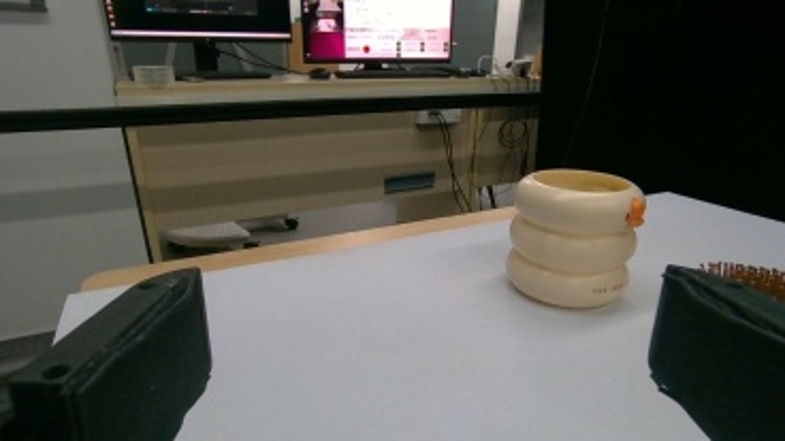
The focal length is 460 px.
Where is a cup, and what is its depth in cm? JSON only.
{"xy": [572, 237], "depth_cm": 36.0}
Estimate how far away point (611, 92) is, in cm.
148.5
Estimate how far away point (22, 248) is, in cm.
124.7
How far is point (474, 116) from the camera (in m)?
1.734
